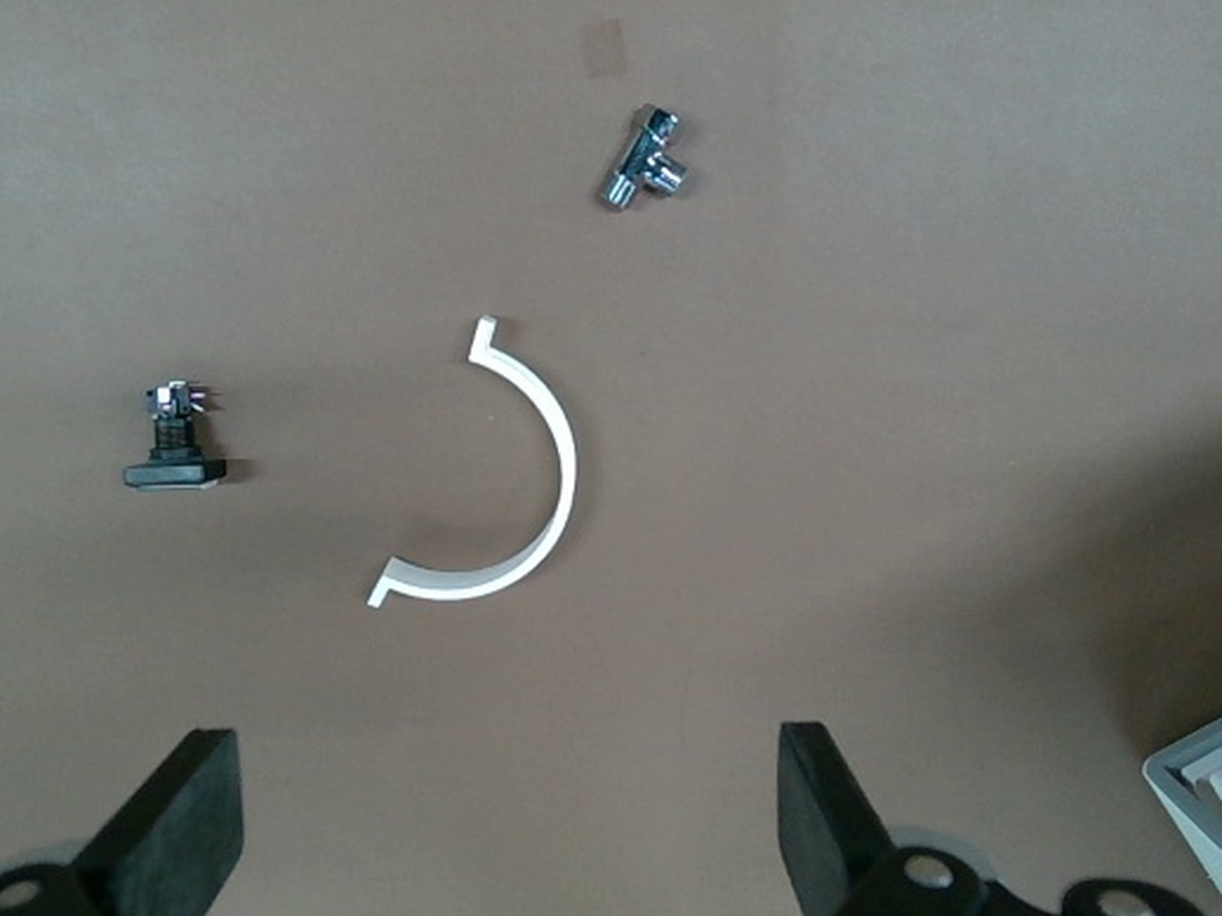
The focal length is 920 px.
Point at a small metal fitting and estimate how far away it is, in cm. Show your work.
Position in the image: (646, 166)
Opposite edges: (625, 153), (681, 179)
Size in pixels = √((681 - 625)² + (179 - 153)²) = 62 px
True size ≈ 3.4 cm
Depth = focal length · true size / size in pixels = 920 · 3.4 / 62 = 50.5 cm
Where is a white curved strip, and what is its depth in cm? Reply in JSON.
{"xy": [415, 580], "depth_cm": 57.2}
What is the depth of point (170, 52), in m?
0.524
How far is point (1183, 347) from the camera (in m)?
0.537
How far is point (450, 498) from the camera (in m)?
0.573
